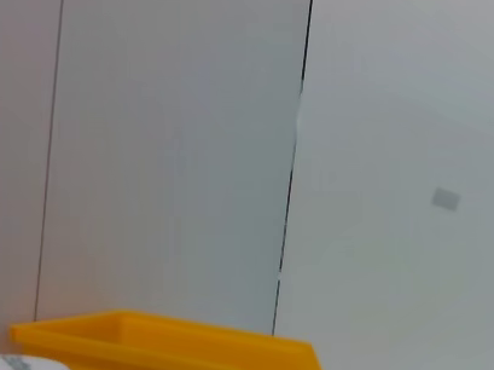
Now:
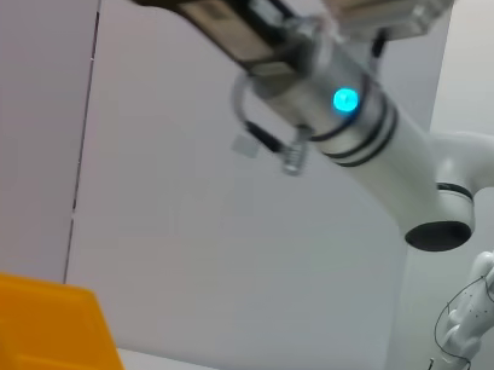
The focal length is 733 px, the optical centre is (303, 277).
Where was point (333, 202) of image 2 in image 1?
out of view
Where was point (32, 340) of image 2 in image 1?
out of view
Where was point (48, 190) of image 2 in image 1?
[259, 251]
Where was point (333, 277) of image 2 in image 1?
out of view
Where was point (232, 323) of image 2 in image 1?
out of view
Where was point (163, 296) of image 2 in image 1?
[366, 350]
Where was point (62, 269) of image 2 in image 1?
[271, 324]
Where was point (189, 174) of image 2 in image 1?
[388, 229]
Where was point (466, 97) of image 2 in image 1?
out of view
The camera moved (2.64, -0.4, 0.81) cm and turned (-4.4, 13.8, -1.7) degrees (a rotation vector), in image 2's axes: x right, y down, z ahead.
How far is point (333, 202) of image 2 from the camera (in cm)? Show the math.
In image 1: out of view, so can't triangulate
Depth by eye ≈ 84.4 cm
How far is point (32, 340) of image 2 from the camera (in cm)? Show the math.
In image 1: out of view, so can't triangulate
Depth by eye ≈ 58.4 cm
